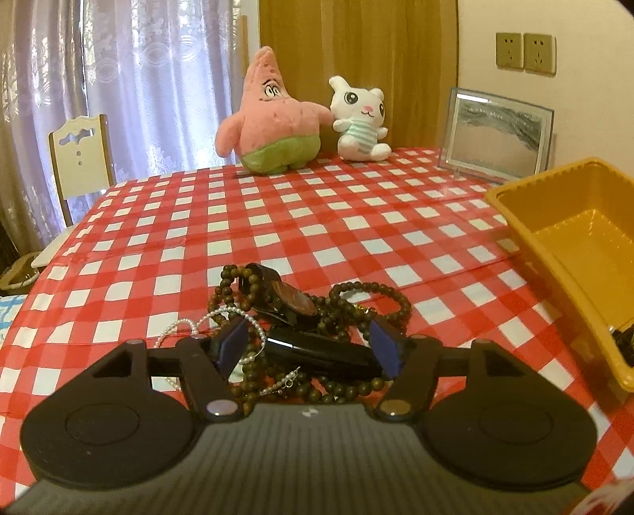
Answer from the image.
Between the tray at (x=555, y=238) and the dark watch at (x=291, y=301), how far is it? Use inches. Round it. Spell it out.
thirteen inches
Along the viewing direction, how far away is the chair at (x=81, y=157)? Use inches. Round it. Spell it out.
forty-two inches
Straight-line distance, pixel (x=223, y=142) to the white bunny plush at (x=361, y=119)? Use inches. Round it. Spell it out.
ten inches
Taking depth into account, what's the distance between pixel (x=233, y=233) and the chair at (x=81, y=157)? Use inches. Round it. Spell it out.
fifty-two inches
